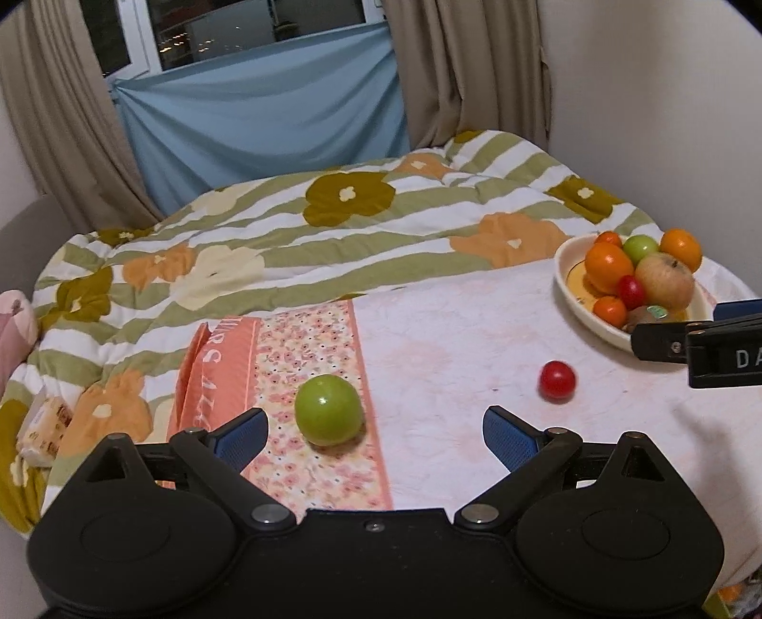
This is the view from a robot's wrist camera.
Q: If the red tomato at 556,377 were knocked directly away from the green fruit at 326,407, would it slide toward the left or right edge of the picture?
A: right
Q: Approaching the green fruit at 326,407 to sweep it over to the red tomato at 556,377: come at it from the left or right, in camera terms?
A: left
